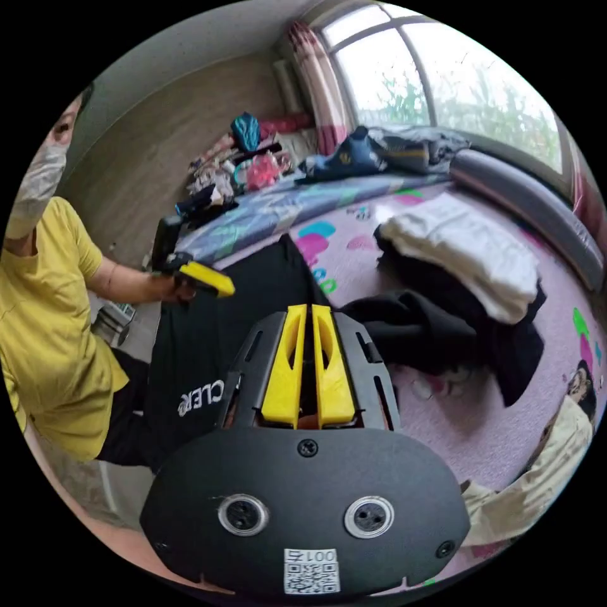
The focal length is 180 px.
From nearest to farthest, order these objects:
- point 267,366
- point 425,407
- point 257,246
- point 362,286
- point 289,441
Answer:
point 289,441
point 267,366
point 425,407
point 362,286
point 257,246

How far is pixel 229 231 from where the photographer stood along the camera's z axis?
2.533ft

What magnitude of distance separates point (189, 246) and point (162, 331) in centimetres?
54.9

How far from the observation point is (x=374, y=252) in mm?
470

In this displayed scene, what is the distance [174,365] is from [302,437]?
545 millimetres

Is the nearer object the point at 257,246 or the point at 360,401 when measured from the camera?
the point at 360,401

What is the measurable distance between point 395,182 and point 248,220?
0.753 meters

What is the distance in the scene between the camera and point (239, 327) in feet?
1.428

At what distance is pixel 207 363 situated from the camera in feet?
1.290

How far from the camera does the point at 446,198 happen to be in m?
0.313

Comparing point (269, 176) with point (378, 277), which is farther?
point (269, 176)

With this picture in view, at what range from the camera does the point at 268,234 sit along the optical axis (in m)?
0.701

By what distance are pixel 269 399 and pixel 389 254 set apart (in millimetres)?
375

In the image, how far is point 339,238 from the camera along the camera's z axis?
561mm

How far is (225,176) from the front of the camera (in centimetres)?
139.8

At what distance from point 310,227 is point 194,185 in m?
1.780

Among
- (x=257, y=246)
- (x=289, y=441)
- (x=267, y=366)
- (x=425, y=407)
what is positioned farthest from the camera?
(x=257, y=246)

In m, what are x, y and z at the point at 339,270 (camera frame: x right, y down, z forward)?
(0.092, -0.105, 0.465)

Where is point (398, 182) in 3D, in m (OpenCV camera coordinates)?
(0.464, -0.630, 0.678)

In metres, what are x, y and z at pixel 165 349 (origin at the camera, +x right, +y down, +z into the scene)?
(-0.451, 0.131, 0.466)

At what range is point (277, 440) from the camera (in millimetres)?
46

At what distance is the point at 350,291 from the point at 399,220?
0.631 feet

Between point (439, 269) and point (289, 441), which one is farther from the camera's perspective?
point (439, 269)
